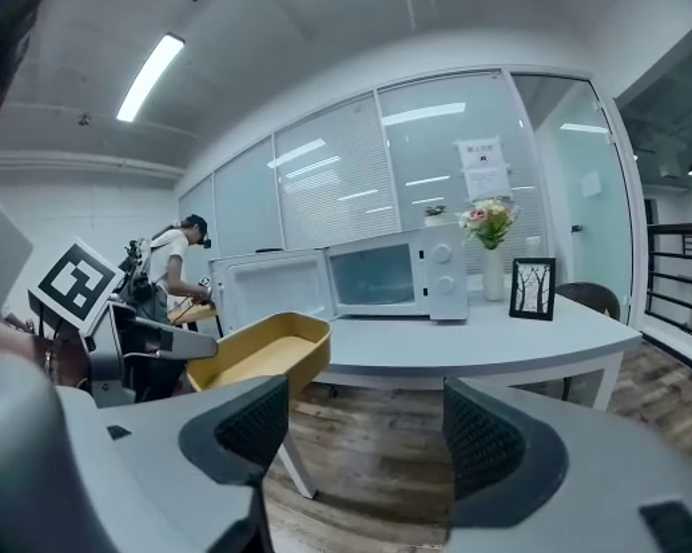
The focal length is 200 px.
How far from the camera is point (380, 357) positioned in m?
0.384

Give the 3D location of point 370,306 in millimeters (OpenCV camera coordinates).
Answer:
(77, 95, 627)

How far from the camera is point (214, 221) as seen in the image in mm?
2284

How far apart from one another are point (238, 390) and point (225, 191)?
2728 mm

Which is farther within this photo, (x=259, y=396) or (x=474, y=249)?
(x=474, y=249)

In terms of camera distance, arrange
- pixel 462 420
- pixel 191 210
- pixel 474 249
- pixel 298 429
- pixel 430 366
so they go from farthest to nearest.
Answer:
pixel 191 210
pixel 474 249
pixel 298 429
pixel 430 366
pixel 462 420

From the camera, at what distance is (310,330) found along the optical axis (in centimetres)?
28.8

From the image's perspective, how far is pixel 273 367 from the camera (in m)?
0.235

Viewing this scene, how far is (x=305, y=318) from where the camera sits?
0.291 m

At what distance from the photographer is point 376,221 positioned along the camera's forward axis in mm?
1508

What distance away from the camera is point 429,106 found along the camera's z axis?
48.24 inches

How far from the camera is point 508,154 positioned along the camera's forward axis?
3.467 ft

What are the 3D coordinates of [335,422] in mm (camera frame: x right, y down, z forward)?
(-73, 880, 1057)

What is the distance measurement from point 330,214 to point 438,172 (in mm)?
908

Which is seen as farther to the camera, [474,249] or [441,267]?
[474,249]

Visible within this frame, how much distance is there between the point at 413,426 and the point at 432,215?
3.522ft

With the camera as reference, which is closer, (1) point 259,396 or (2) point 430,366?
(1) point 259,396

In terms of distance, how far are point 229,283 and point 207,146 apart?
300.6 centimetres

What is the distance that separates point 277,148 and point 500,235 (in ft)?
6.828

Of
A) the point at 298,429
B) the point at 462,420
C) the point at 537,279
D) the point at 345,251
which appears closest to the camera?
the point at 462,420

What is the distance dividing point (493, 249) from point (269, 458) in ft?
2.386

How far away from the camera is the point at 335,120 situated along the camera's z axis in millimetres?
1536

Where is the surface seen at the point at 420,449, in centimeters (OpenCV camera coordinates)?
(34.4, 84.1, 75.3)
